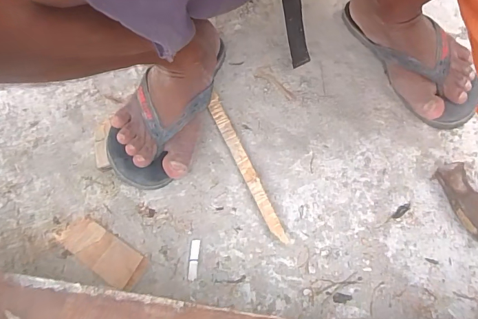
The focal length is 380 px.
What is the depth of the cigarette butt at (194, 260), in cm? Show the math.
Edge pixels: (196, 239), (191, 281)
Physical size: about 4.6 cm
Size in the image = sqrt((196 - 191)^2 + (281 - 239)^2) = 42 px
Depth = focal length * physical size / size in the image = 380 * 4.6 / 42 = 41.6 cm
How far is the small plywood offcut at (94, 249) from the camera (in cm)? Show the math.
Edge pixels: (63, 227), (136, 279)
Physical size: about 9.8 cm
Size in the image = sqrt((136 - 63)^2 + (279 - 227)^2) = 90 px
Depth = focal length * physical size / size in the image = 380 * 9.8 / 90 = 41.4 cm
